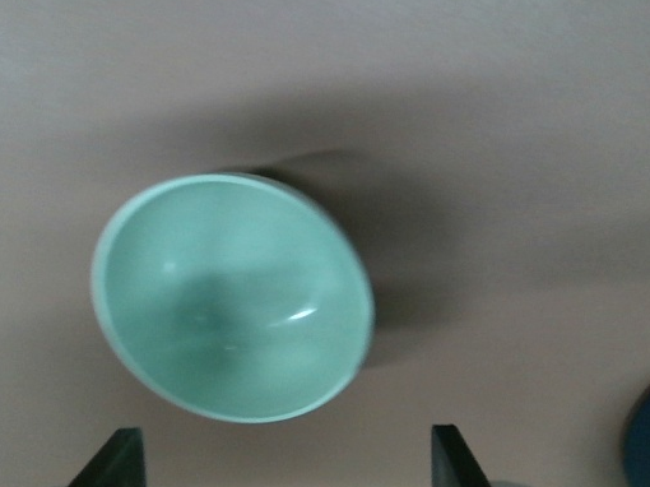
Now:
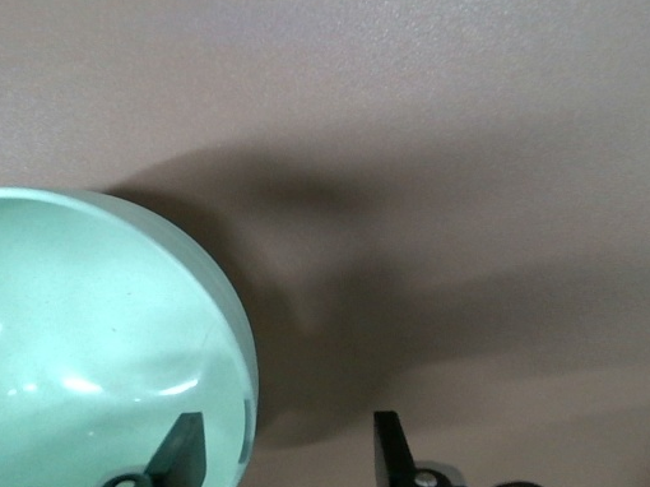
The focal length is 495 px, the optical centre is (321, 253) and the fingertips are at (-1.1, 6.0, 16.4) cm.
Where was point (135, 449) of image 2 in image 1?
[269, 360]
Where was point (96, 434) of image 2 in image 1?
[235, 349]
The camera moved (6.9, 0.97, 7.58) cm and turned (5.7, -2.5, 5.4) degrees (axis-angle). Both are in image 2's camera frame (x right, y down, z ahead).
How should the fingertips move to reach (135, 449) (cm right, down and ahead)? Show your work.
In image 1: (269, 360)
Lens distortion: small
Corrected for the turn = (269, 360) rotated by (-5.7, 2.5, -5.4) degrees = (303, 416)
Parallax in x = 303 − 135 = 168 px
Pixels from centre = 303 − 321 = -18 px
Depth = (focal length × move right − pixels from centre × move ahead) ÷ parallax = (495 × 6.9 − (-18) × 7.58) ÷ 168 = (3415.5 − (-136.44)) ÷ 168 = 3551.94 ÷ 168 = 21.1 cm
Right of the camera = (x − centre x) × depth ÷ focal length = (135 − 321) × 21.1 ÷ 495 = -7.9 cm
Down from the camera = (y − centre y) × depth ÷ focal length = (449 − 253) × 21.1 ÷ 495 = 8.4 cm
From the fingertips = (right, down, depth) − fingertips = (-7.9, 8.4, 21.1) − (-1.1, 6.0, 16.4) = (-6.8, 2.4, 4.7) cm
Would the fingertips close on that exact spot? no
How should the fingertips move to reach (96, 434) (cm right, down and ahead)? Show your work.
In image 1: (235, 349)
Lens distortion: small
Corrected for the turn = (235, 349) rotated by (-5.7, 2.5, -5.4) degrees = (267, 407)
Parallax in x = 267 − 96 = 171 px
Pixels from centre = 267 − 321 = -54 px
Depth = (focal length × move right − pixels from centre × move ahead) ÷ parallax = (495 × 6.9 − (-54) × 7.58) ÷ 171 = (3415.5 − (-409.32)) ÷ 171 = 3824.82 ÷ 171 = 22.4 cm
Right of the camera ≈ -10.3 cm
Down from the camera ≈ 8.3 cm
From the fingertips = (right, down, depth) − fingertips = (-10.3, 8.3, 22.4) − (-1.1, 6.0, 16.4) = (-9.2, 2.3, 6.0) cm
Would the fingertips close on that exact spot? no
